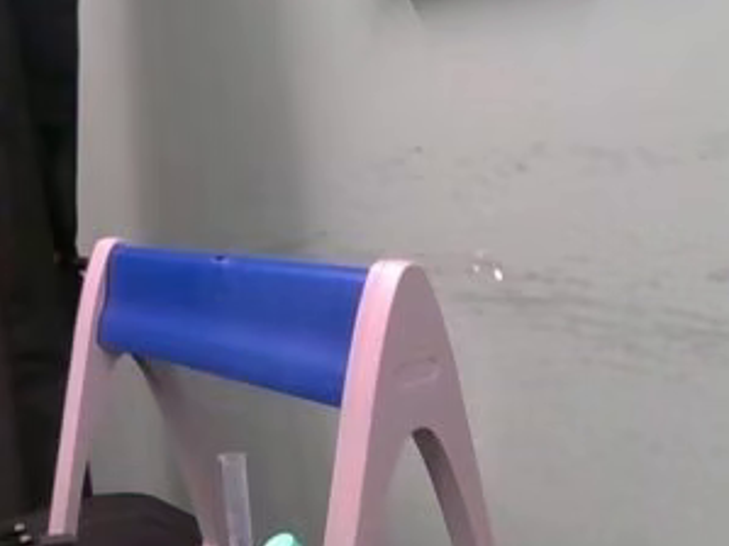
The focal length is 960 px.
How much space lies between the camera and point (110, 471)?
1.618 metres

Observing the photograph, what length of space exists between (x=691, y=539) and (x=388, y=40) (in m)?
0.541

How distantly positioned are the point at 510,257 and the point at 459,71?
178 mm

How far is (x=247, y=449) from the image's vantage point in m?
1.282

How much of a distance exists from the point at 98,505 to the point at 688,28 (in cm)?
65.3

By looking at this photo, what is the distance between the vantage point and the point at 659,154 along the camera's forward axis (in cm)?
77.7

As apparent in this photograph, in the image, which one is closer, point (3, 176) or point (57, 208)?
point (3, 176)

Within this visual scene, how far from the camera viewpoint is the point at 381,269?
1.494ft

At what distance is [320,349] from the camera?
48.3 cm

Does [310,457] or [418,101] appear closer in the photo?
[418,101]

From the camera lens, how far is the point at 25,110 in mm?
1032

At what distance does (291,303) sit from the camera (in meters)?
0.505

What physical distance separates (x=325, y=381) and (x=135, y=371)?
1.112 m

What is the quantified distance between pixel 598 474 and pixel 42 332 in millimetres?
592

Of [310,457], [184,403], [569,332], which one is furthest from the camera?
[310,457]

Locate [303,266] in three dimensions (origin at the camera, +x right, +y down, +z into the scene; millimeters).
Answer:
(-33, -3, 507)

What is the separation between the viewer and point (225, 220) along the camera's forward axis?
48.92 inches

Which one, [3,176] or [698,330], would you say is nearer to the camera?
[698,330]

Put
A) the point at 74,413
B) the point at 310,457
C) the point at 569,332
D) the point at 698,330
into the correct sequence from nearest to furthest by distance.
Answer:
the point at 74,413 < the point at 698,330 < the point at 569,332 < the point at 310,457

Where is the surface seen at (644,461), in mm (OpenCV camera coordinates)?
(232, 159, 818)

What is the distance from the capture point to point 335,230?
1.082 m

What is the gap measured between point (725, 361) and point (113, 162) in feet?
3.220

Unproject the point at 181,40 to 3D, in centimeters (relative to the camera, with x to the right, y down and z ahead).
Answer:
(-24.0, -30.3, 126.3)
